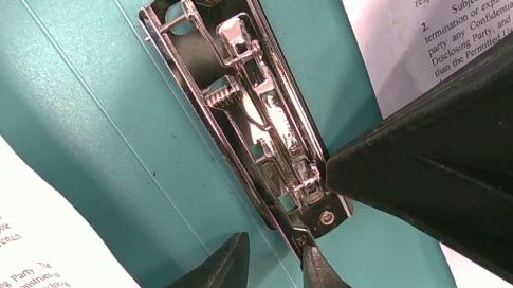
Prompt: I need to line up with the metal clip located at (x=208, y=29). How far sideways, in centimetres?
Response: It comes to 1.7 cm to the left.

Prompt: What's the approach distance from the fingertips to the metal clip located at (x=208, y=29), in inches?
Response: Looks like 1.4 in.

